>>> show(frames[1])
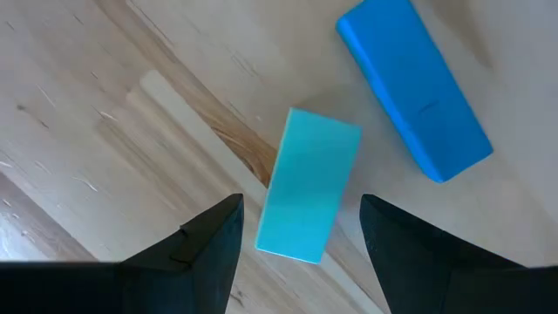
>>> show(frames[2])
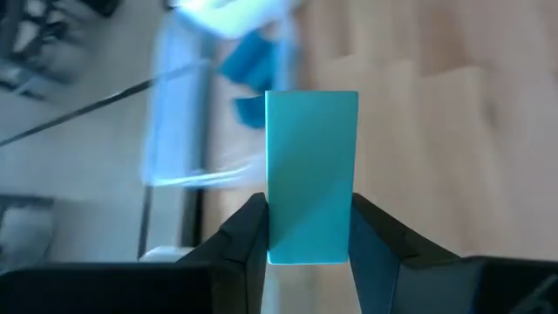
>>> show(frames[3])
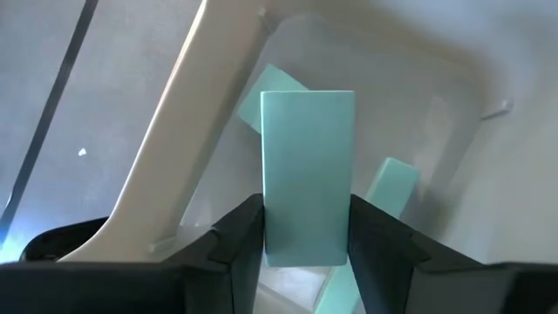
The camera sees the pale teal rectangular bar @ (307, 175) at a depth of 9 cm.
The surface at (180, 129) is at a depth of 14 cm.
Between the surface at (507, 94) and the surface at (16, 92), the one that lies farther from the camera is the surface at (16, 92).
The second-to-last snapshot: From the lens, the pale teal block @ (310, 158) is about 9 cm away.
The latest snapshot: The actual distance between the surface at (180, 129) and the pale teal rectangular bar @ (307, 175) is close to 7 cm.
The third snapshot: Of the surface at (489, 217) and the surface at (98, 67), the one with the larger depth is the surface at (98, 67).
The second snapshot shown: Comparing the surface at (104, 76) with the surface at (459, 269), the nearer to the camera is the surface at (459, 269).
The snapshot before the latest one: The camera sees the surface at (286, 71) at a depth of 30 cm.
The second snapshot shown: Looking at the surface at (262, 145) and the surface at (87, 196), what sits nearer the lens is the surface at (262, 145).
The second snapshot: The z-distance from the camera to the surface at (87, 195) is 208 cm.
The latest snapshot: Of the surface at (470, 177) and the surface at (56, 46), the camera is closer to the surface at (470, 177).
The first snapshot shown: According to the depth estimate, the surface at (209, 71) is 12 cm from the camera.
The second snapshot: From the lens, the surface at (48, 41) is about 268 cm away.
